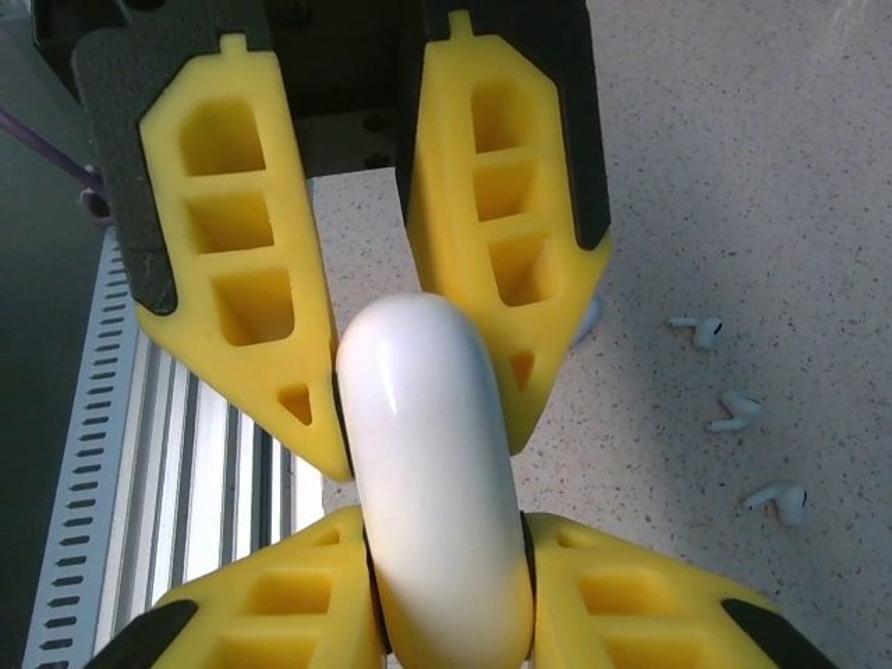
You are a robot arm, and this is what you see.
The lateral correction needed for the white earbud at (x=788, y=495) is to the right.
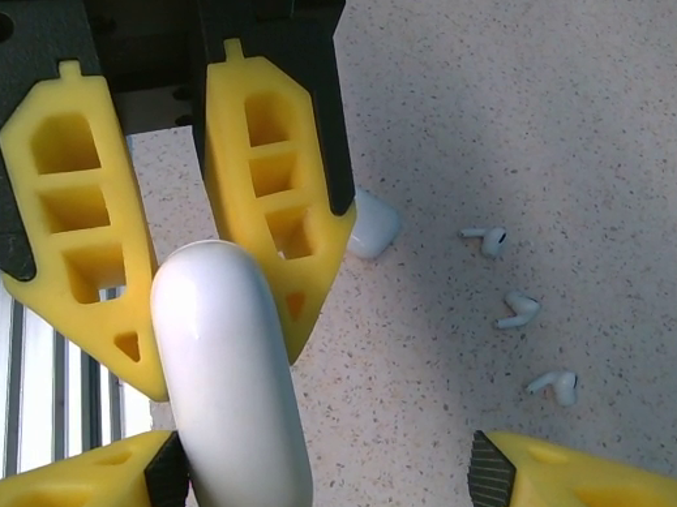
The lateral correction needed for the white earbud at (x=526, y=308) is to the right.
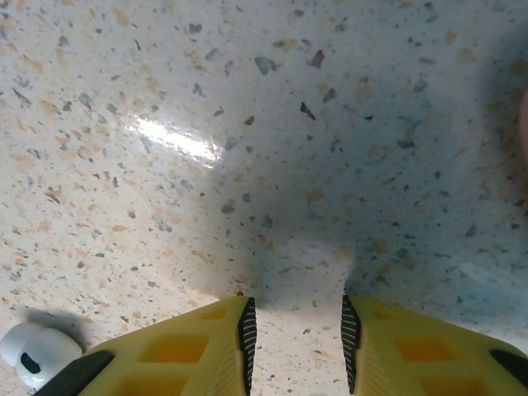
The lateral correction needed for the white earbud is to the left.
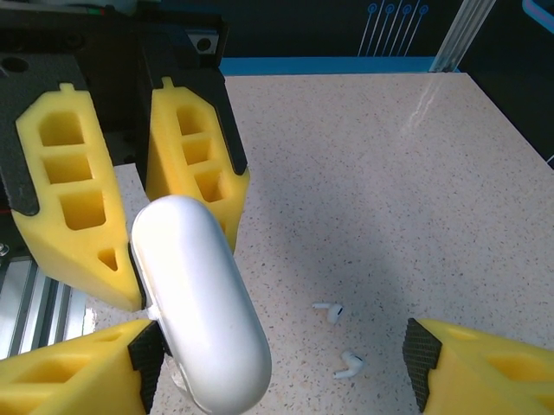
The lateral correction needed for the white earbud at (x=355, y=362) is to the right.
